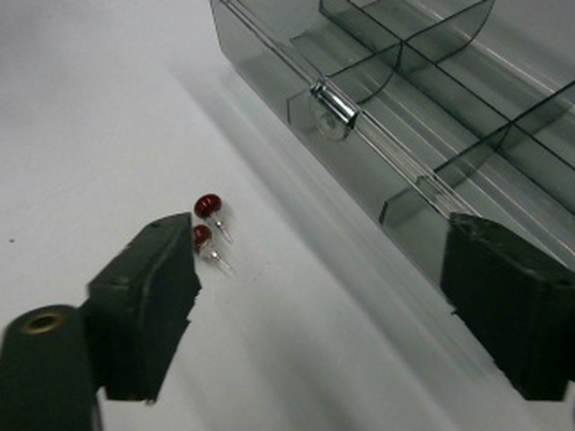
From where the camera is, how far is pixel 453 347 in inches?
5.20

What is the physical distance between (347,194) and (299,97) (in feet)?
0.15

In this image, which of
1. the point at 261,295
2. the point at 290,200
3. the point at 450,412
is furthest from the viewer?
the point at 290,200

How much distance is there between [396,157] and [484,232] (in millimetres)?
39

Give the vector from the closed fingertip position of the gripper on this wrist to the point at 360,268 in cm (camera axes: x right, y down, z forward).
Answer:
(1.9, 1.2, 3.5)

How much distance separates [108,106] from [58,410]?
6.97 inches

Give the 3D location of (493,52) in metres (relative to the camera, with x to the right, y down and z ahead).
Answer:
(0.106, -0.084, 0.200)

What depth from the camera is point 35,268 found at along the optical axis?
0.497 ft

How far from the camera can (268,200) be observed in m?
0.16

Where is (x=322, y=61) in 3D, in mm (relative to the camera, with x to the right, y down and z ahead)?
(18, -80, 203)

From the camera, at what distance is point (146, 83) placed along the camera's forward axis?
0.662 feet

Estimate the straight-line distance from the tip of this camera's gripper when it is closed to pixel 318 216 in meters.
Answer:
0.05

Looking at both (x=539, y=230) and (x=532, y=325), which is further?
(x=539, y=230)

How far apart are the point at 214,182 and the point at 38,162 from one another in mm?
84

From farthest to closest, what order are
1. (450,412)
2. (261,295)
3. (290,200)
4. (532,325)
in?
(290,200), (261,295), (450,412), (532,325)

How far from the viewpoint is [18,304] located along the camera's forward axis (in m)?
0.14

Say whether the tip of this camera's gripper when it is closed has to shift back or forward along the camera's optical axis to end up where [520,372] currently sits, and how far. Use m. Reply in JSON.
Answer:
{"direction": "back", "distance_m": 0.045}

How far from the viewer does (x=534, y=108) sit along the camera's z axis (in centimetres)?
14.9

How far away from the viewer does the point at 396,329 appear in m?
0.14

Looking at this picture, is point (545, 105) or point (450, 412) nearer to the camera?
point (450, 412)

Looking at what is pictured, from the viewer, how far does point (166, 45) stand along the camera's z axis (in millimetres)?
217

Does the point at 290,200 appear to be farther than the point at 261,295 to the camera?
Yes

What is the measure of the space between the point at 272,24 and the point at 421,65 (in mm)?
78

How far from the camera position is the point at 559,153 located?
16.8 cm

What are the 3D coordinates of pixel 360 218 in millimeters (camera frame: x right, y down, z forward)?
(29, 1, 158)

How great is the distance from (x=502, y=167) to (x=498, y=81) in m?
0.06

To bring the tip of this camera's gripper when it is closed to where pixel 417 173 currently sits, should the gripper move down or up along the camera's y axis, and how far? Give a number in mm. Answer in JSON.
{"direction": "up", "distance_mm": 19}
